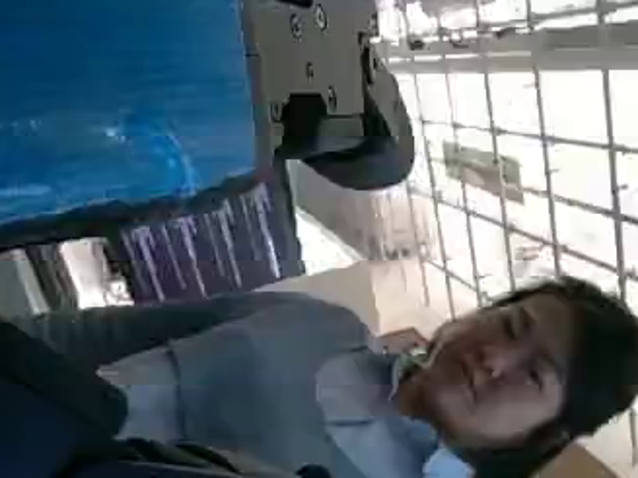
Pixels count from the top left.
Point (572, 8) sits 3410 mm from the camera.
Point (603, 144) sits 3464 mm from the camera.
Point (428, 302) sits 5128 mm from the camera.
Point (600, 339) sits 742 mm from the camera.
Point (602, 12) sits 3239 mm from the camera.
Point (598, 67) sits 3364 mm from the camera.
